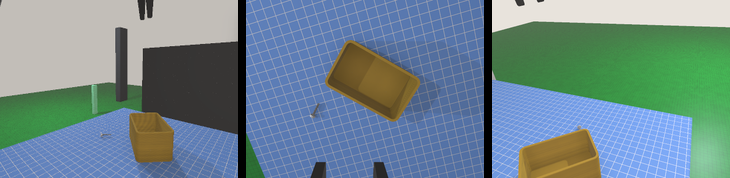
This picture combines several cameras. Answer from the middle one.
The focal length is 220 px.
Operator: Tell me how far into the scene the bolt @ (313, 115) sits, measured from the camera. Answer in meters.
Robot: 0.494 meters
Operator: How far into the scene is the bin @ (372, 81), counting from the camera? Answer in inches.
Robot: 19.0 inches
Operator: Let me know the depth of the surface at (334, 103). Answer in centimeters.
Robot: 49.6 centimeters
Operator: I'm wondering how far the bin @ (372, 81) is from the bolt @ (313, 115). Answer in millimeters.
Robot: 153 millimeters
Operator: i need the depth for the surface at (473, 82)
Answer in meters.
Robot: 0.486 meters
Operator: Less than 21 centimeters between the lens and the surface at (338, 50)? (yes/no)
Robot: no
